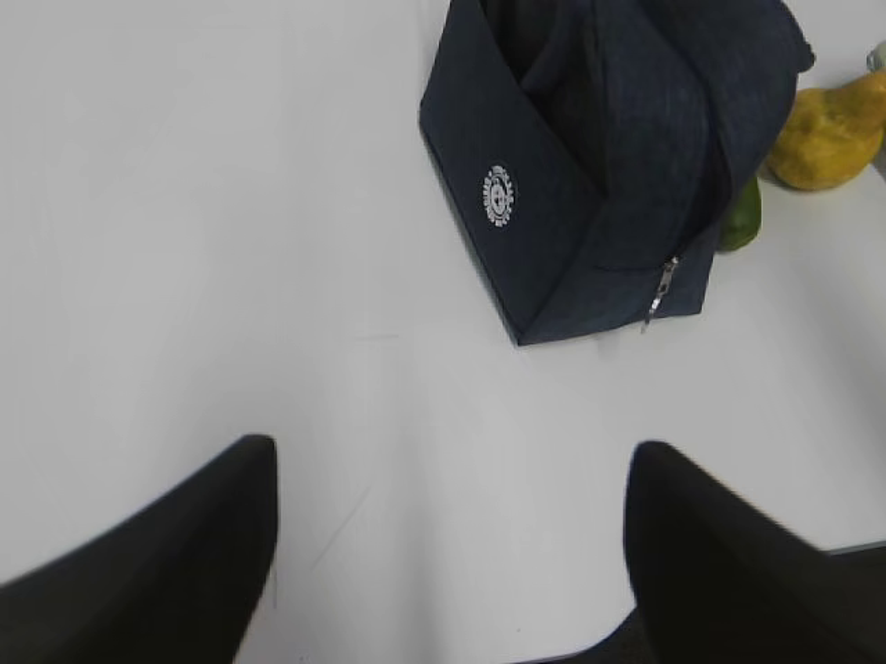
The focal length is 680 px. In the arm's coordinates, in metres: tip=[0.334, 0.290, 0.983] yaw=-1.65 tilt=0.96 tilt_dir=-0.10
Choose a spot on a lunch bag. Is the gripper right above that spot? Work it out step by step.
Lunch bag: at (594, 180)
Where the gripper would land: (440, 605)
Error right in the image ~ 0.042 m
Error up in the image ~ 0.102 m
Image right, in the arm's axes = (cos(yaw), sin(yaw)) = (cos(-1.65), sin(-1.65)) = (-0.079, -0.997)
Image up, in the arm's axes = (-sin(yaw), cos(yaw)) = (0.997, -0.079)
Move = error right * image right + error up * image up = 0.042 * (-0.079, -0.997) + 0.102 * (0.997, -0.079) = (0.098, -0.050) m
New position = tip + move = (0.334, 0.290) + (0.098, -0.050) = (0.432, 0.240) m
Length of the move = sqrt(0.098**2 + (-0.050)**2) = 0.110 m
Lined up (within 0.02 m)? 0.110 >= 0.02, so no
